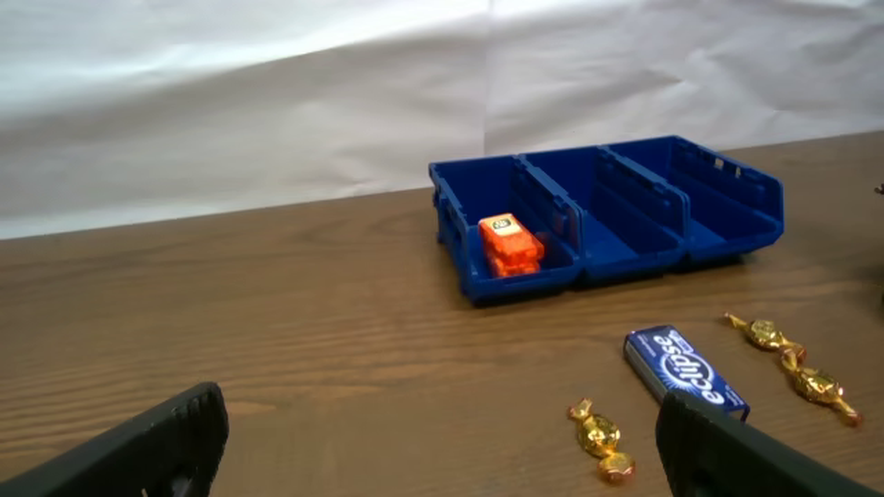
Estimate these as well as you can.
Operator: Estimate how much forward motion is left before the fingertips come level with the blue three-compartment tray @ [640, 207].
1) 13.0 centimetres 2) 58.7 centimetres 3) 21.4 centimetres 4) 35.5 centimetres
Robot: 4)
Operator: Is 40 centimetres more than the distance from the fingertips to the blue pack @ [670, 366]?
1) No 2) Yes
Robot: 2)
Operator: quick check: the gold candy @ [597, 428] left or right of the tool tip
1) left 2) right
Robot: 2)
Operator: Left or right of the claw is the orange candy @ [514, 249]?
1) right 2) left
Robot: 1)
Operator: After a 9.9 centimetres push forward along its pointing axis, is the end effector still shy of the gold candy @ [597, 428]?
1) No 2) Yes
Robot: 2)
Operator: Before grasping, in my camera's picture, do I need to go up or down to point straight at the gold candy @ [597, 428]?
1) down 2) up
Robot: 1)
Operator: Left or right of the gripper: the blue three-compartment tray @ [640, 207]?
1) left 2) right
Robot: 2)
